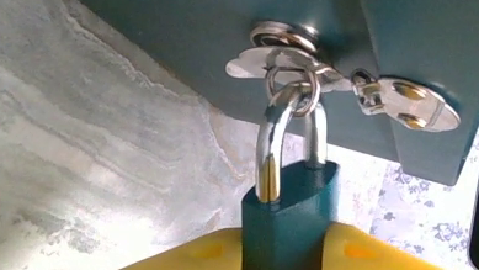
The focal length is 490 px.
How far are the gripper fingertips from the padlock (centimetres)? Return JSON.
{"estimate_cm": 2}
